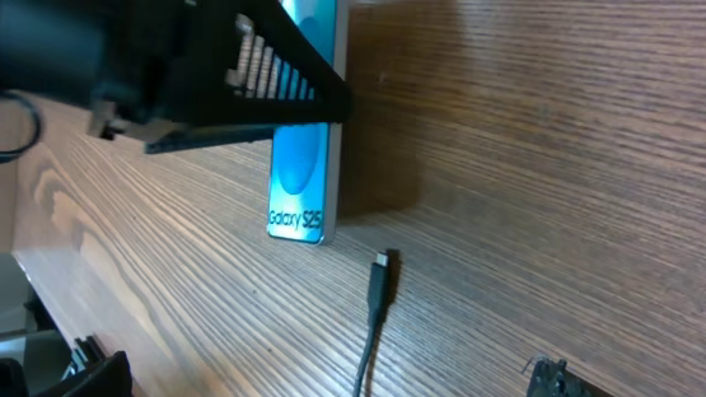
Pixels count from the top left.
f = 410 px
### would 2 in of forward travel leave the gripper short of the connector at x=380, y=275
yes

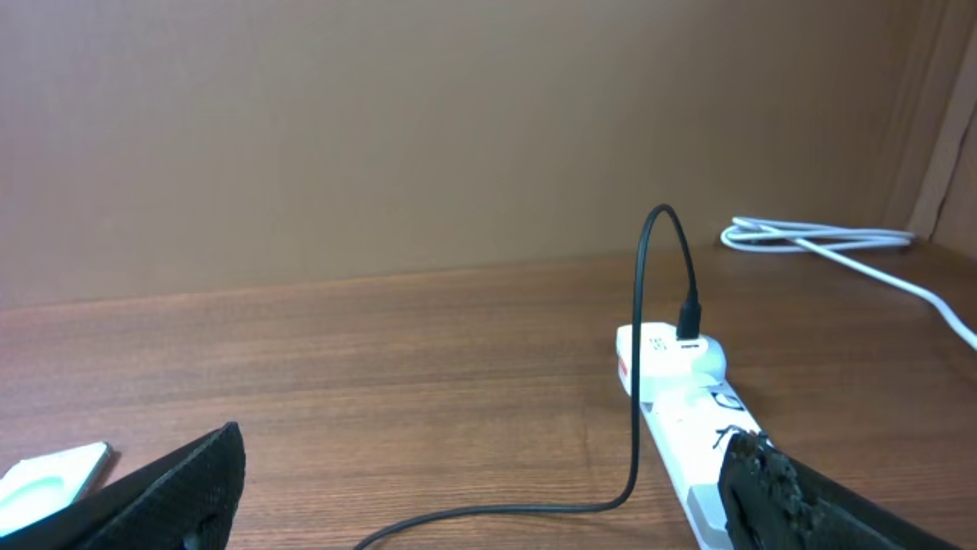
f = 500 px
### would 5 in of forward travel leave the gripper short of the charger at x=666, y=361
yes

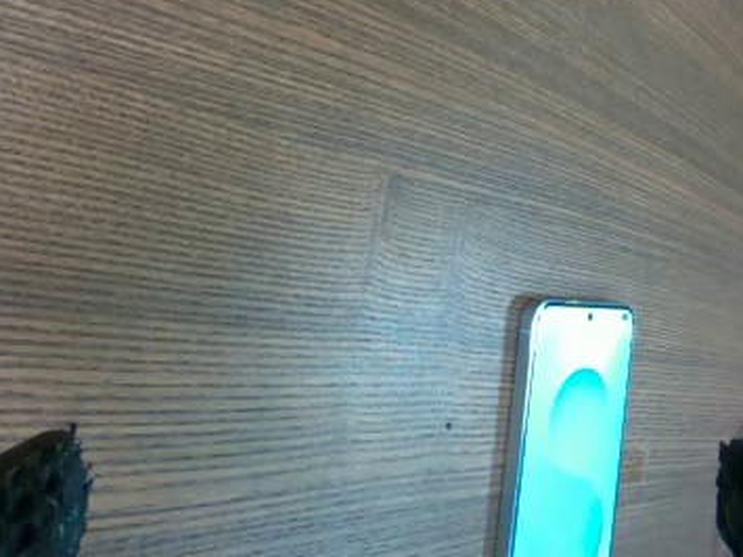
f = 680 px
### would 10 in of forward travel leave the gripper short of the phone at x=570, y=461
no

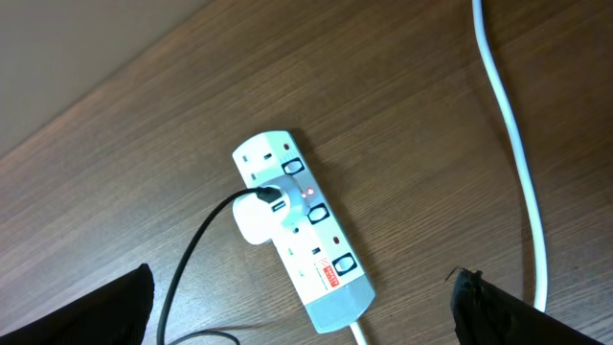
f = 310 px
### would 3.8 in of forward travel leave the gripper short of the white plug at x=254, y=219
yes

